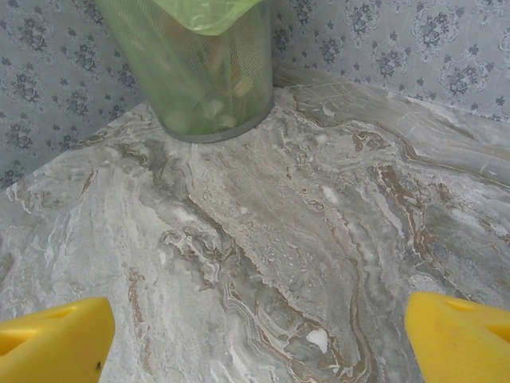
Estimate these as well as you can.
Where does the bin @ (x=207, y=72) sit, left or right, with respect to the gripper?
left
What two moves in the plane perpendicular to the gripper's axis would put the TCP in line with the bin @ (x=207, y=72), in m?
left by 0.064 metres / up by 0.040 metres
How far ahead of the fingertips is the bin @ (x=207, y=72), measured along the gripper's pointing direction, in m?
about 0.372 metres
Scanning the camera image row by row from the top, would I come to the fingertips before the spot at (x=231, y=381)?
yes
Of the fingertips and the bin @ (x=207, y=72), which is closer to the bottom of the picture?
the fingertips
